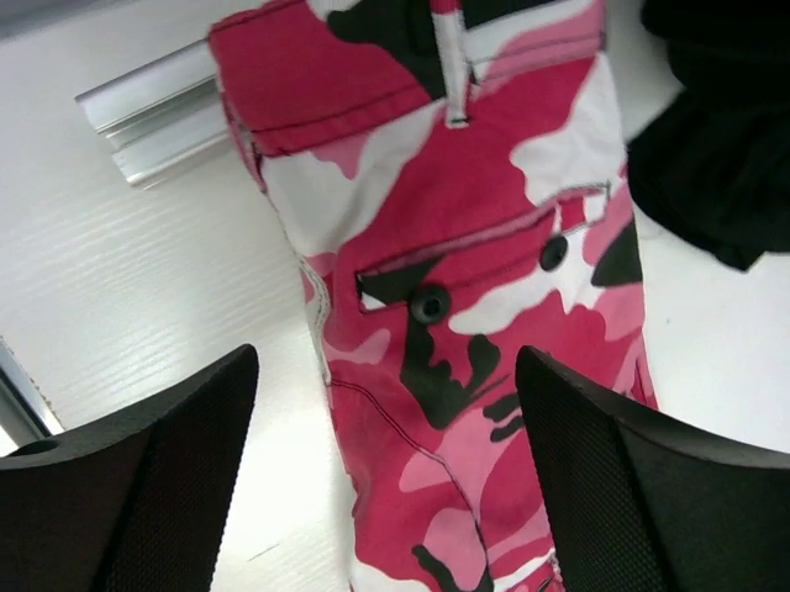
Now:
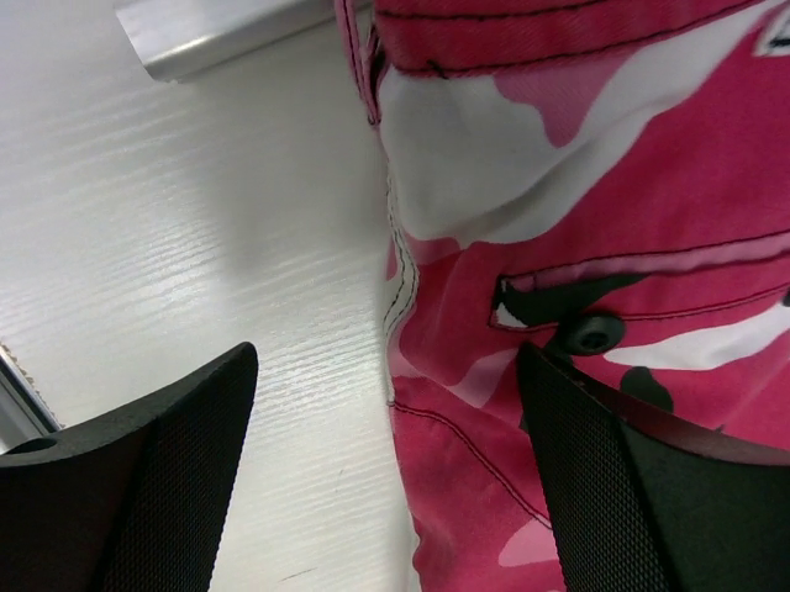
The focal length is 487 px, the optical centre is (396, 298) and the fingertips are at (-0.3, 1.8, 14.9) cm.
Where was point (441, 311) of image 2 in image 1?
[335, 307]
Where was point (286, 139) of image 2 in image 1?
[218, 216]
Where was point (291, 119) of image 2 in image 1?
[219, 203]
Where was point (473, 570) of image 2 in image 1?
[382, 497]
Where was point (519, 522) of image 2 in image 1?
[408, 455]
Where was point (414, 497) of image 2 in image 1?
[348, 454]
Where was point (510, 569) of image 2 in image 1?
[408, 494]
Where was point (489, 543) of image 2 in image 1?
[391, 474]
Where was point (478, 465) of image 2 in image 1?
[380, 418]
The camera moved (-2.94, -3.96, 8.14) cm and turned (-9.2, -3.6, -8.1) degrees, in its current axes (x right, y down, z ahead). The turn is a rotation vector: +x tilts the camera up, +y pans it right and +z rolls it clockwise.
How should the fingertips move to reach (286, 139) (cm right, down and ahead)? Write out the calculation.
Match in image 1: (218, 216)
Lens distortion: small
Corrected for the turn = (218, 216) rotated by (9.2, 3.6, 8.1) degrees = (264, 112)
Parallax in y = 112 − 139 = -27 px
Pixels from centre = 112 − 298 = -186 px
Depth = (focal length × move down − pixels from centre × move ahead) / parallax = (487 × (-3.96) − (-186) × 8.14) / (-27) = (-1928.52 − (-1514.04)) / (-27) = -414.48 / (-27) = 15.4 cm
Right of the camera = (x − centre x) × depth / focal length = (286 − 396) × 15.4 / 487 = -3.5 cm
Down from the camera = (y − centre y) × depth / focal length = (139 − 298) × 15.4 / 487 = -5.0 cm
Offset = (right, down, depth) − fingertips = (-3.5, -5.0, 15.4) − (-0.3, 1.8, 14.9) = (-3.2, -6.8, 0.5) cm
If I closed now, would that point be between the fingertips? no
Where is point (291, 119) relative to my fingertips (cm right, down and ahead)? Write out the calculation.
Match in image 1: (219, 203)
Lens distortion: small
Corrected for the turn = (219, 203) rotated by (9.2, 3.6, 8.1) degrees = (266, 98)
Parallax in x = 266 − 291 = -25 px
Pixels from centre = 266 − 396 = -130 px
Depth = (focal length × move right − pixels from centre × move ahead) / parallax = (487 × (-2.94) − (-130) × 8.14) / (-25) = (-1431.78 − (-1058.2)) / (-25) = -373.58 / (-25) = 14.9 cm
Right of the camera = (x − centre x) × depth / focal length = (291 − 396) × 14.9 / 487 = -3.2 cm
Down from the camera = (y − centre y) × depth / focal length = (119 − 298) × 14.9 / 487 = -5.5 cm
Offset = (right, down, depth) − fingertips = (-3.2, -5.5, 14.9) − (-0.3, 1.8, 14.9) = (-2.9, -7.3, 0.0) cm
If I closed now, would that point be between the fingertips? no
